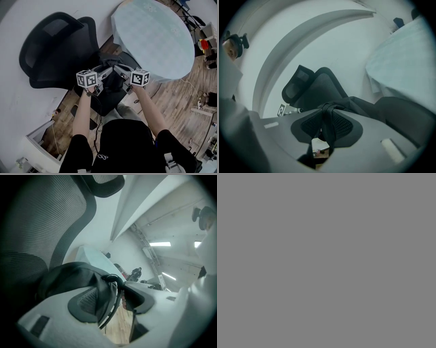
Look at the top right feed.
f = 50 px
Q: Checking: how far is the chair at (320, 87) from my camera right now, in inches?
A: 15.1 in
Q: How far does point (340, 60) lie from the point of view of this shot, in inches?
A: 18.3 in
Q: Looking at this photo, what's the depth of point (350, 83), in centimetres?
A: 45.8 cm
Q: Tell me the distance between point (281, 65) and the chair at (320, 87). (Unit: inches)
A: 20.5 in
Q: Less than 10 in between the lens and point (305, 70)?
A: no
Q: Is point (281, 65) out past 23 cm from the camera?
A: yes
